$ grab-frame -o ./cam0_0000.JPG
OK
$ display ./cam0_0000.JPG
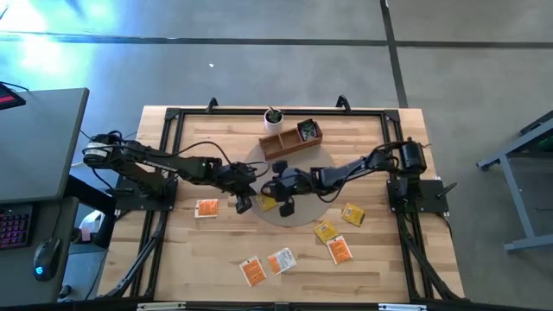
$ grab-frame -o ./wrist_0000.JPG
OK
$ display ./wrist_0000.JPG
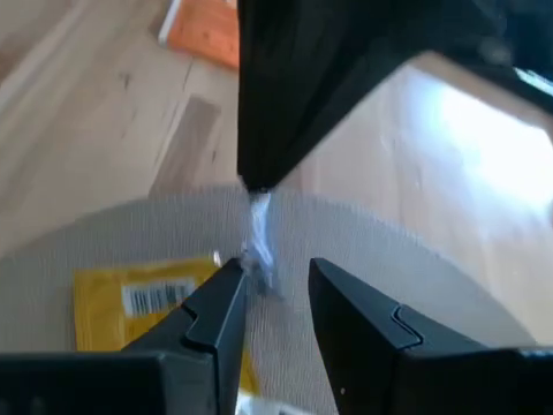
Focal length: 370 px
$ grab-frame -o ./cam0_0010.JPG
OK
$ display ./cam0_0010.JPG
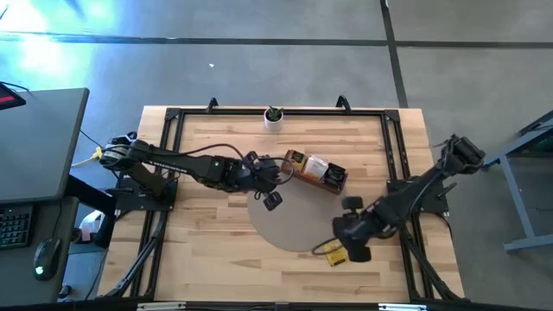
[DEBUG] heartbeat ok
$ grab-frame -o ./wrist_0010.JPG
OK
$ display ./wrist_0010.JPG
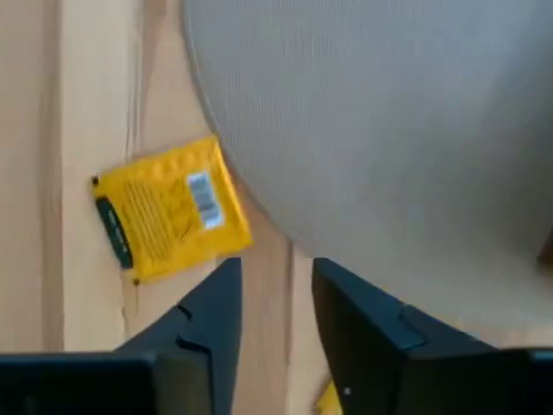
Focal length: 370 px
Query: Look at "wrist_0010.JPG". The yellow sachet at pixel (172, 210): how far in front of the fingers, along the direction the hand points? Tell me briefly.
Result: 9.5 cm ahead.
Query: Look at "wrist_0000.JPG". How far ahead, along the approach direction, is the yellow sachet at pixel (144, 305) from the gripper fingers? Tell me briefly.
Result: Approximately 2.7 cm.
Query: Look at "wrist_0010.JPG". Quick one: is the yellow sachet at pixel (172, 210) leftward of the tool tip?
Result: yes
